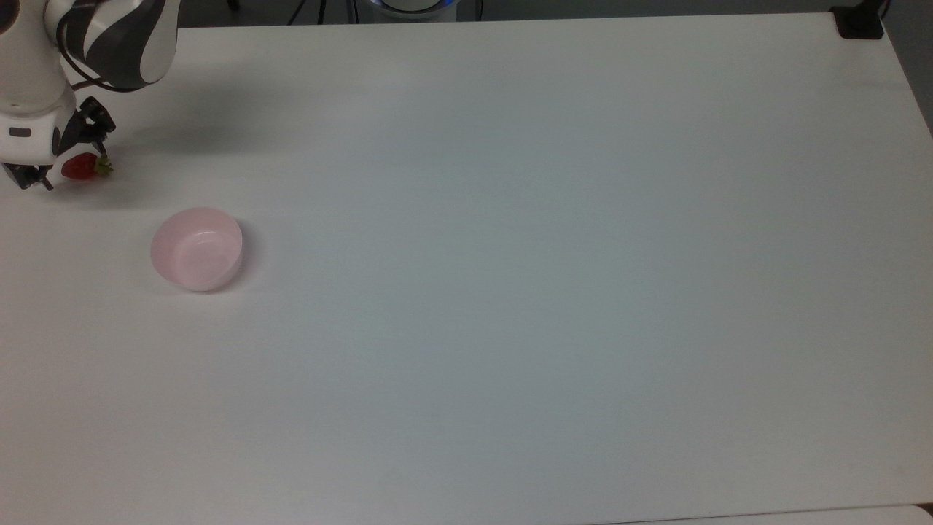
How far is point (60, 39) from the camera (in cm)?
70.3
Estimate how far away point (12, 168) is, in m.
0.822
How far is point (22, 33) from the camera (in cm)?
64.2
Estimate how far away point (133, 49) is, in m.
0.698
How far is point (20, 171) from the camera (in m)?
0.838
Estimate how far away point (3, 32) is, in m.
0.628
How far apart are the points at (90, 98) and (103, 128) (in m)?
0.055
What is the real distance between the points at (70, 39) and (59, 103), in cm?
8.8
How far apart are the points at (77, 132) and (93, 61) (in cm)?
16.3
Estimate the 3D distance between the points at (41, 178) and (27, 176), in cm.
2.4
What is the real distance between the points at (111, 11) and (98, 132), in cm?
27.7
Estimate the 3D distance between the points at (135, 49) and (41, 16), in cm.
9.9
